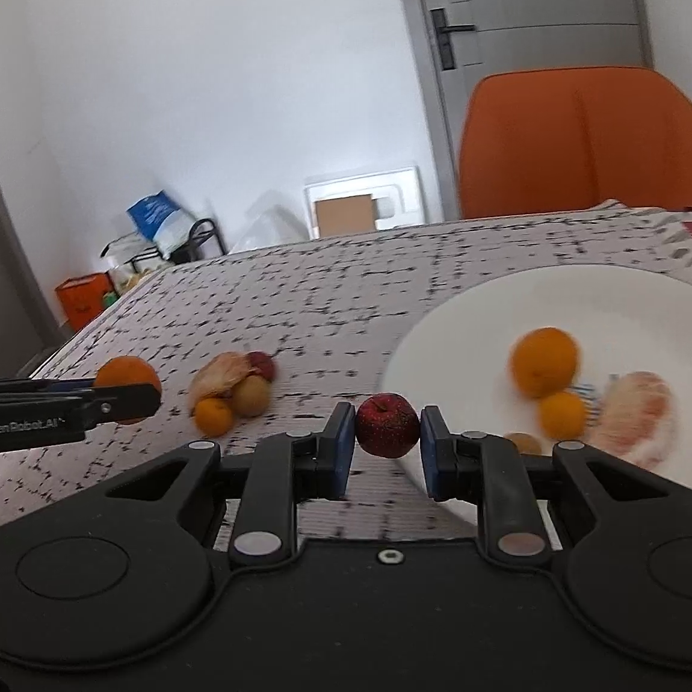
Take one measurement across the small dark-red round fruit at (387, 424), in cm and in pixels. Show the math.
True size ≈ 1.9 cm
Edges: (387, 393), (387, 457)
Size in pixels = 457 - 393 = 64 px
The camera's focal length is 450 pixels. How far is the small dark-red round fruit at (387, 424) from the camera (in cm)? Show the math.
Distance from the camera = focal length · true size / size in pixels = 450 · 1.9 / 64 = 13.4 cm
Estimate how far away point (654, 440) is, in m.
0.166
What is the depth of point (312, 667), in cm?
3.5
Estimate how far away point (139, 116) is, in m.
1.697
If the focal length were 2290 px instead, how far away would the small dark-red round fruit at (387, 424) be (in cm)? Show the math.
Distance from the camera = focal length · true size / size in pixels = 2290 · 1.9 / 64 = 68.0 cm
